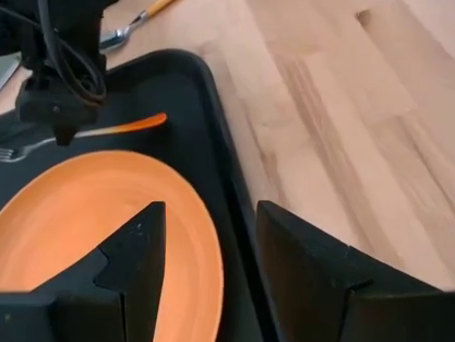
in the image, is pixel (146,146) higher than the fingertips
Yes.
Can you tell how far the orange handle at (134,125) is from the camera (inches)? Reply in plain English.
It's roughly 15.0 inches from the lens.
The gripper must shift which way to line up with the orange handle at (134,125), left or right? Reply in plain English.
Looks like left.
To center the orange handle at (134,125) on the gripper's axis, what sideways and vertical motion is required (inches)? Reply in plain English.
It's 2.6 inches left and 1.8 inches down in the gripper's frame.
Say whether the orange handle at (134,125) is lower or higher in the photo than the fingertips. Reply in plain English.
The orange handle at (134,125) is higher in the photo.
